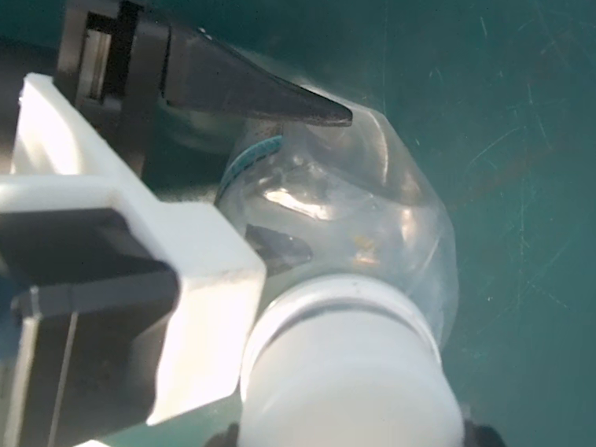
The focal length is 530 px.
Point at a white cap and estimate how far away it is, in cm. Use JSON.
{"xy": [349, 443], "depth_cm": 8.7}
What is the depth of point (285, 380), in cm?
8.8
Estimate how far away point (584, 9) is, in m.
0.26
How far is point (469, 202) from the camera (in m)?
0.27
